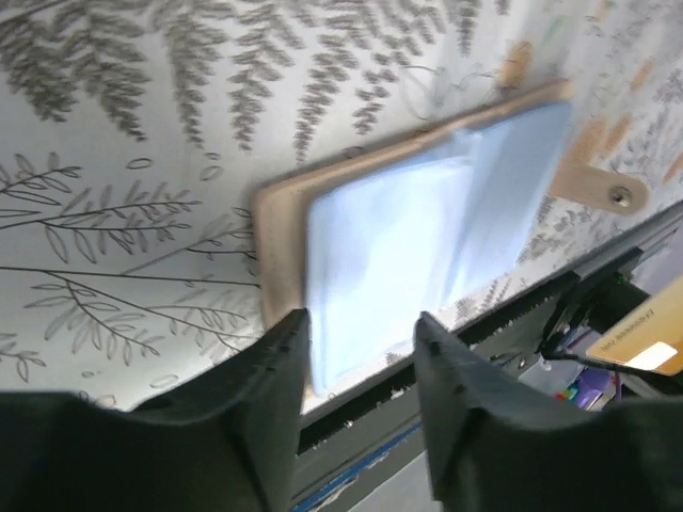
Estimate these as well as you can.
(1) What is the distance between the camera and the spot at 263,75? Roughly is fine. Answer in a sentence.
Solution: In camera coordinates, the spot at 263,75 has a depth of 11 cm.
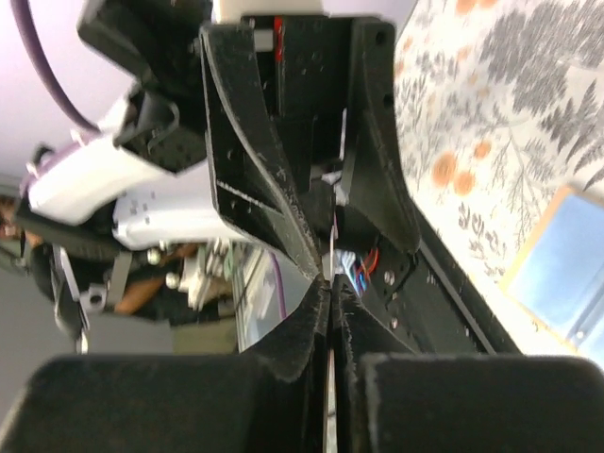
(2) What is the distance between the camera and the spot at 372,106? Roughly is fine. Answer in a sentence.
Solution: In camera coordinates, the spot at 372,106 has a depth of 21 cm.
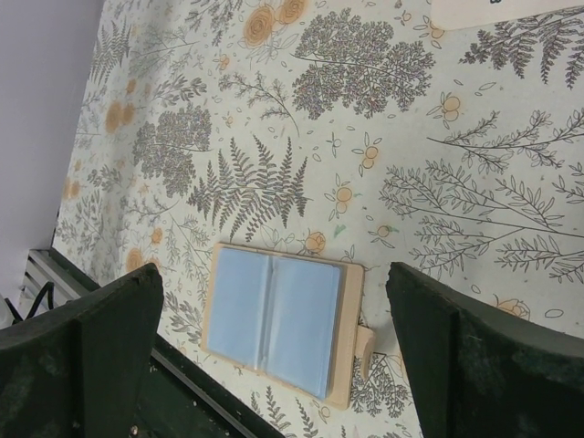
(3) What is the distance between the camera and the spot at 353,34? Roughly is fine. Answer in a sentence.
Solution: In camera coordinates, the spot at 353,34 has a depth of 31 cm.
